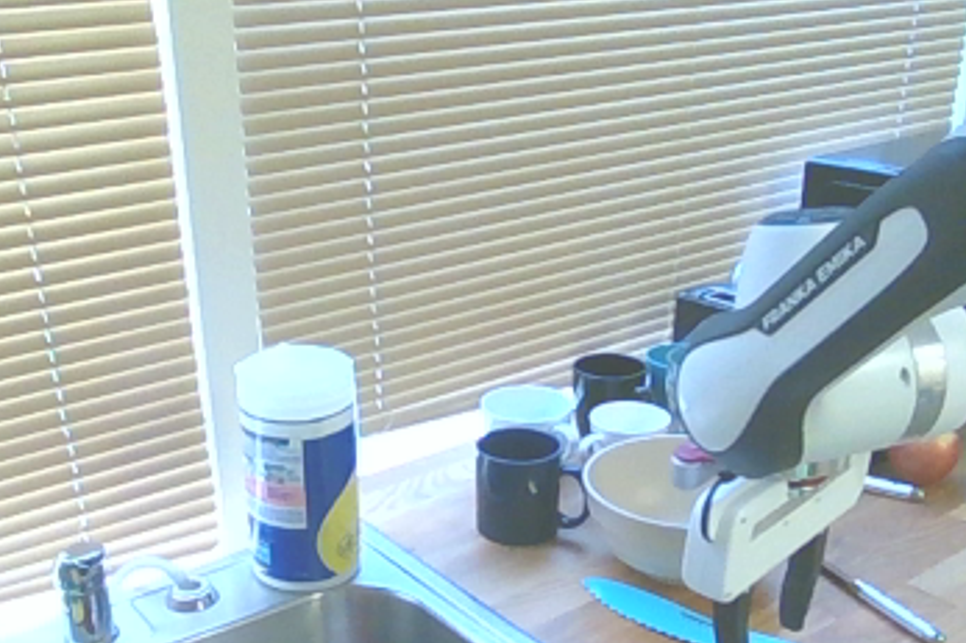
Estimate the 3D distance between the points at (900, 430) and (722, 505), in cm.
13.2
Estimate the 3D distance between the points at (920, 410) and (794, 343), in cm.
11.6
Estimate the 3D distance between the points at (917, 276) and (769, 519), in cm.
30.6
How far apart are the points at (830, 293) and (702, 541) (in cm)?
24.7
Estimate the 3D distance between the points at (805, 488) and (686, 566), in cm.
10.1
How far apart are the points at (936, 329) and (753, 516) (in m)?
0.177
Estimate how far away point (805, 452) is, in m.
0.624
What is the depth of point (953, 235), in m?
0.479
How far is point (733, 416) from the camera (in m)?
0.617
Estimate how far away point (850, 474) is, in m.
0.833
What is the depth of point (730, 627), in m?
0.806
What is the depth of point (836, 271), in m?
0.538
